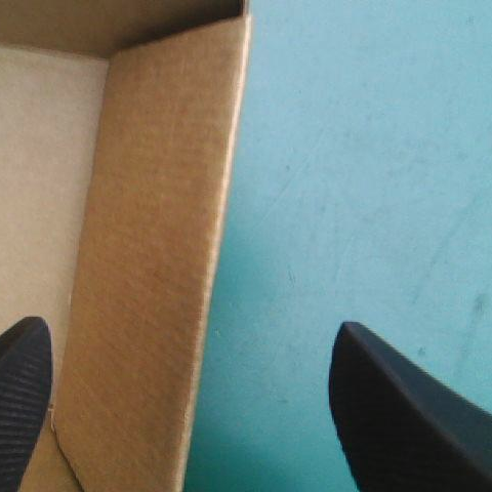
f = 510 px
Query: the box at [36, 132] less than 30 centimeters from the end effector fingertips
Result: Yes.
